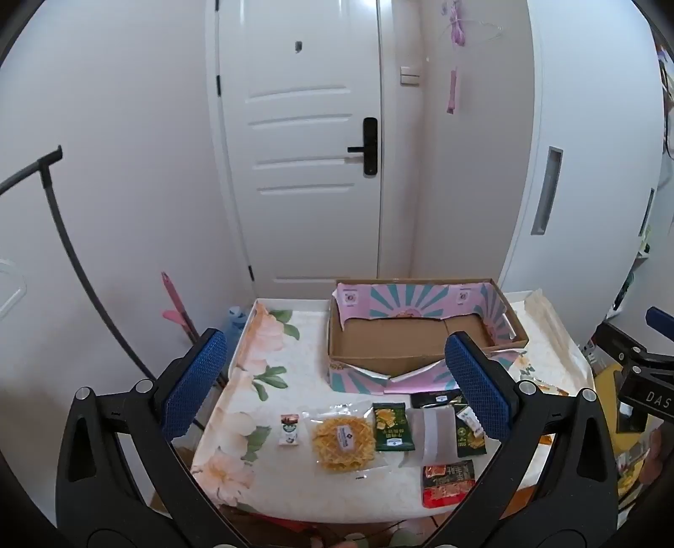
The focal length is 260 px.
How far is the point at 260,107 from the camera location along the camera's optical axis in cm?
102.2

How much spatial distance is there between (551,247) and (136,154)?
3.990ft

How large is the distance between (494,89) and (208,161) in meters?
1.174

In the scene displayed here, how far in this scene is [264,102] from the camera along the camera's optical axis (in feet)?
3.313

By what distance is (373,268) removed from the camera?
4.878 ft

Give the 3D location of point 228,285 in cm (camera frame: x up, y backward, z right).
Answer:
(-15.3, -133.3, -59.6)

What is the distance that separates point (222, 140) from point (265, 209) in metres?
0.433

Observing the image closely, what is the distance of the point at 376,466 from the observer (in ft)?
0.885

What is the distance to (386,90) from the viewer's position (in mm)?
966

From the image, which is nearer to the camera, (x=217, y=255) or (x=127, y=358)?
(x=127, y=358)

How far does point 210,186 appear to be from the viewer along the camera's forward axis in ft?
3.661

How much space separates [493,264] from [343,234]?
905mm

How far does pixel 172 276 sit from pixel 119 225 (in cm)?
33.5

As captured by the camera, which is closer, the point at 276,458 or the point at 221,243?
the point at 276,458

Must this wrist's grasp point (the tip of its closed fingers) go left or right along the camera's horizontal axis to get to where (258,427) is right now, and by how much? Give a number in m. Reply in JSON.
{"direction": "left", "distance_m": 0.121}

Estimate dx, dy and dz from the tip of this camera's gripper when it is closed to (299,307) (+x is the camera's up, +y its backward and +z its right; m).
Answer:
(-0.070, -0.402, -0.079)

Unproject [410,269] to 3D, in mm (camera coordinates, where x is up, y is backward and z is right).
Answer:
(-72, -1487, 430)

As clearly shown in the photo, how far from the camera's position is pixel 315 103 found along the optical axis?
1.015 meters

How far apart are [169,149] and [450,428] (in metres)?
1.144

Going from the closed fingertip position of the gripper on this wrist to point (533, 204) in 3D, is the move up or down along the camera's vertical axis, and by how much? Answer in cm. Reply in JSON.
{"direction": "up", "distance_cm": 14.4}

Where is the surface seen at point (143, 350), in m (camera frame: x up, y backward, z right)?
(-0.308, -0.641, -0.640)

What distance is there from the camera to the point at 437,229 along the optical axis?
3.250 feet

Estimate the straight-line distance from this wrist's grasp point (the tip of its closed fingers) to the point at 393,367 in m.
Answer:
0.246

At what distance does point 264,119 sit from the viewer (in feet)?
3.456

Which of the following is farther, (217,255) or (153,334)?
(217,255)

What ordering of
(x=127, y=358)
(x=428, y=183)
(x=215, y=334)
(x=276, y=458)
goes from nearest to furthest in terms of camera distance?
(x=215, y=334) < (x=276, y=458) < (x=127, y=358) < (x=428, y=183)

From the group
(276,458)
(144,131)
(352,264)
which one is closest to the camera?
(276,458)
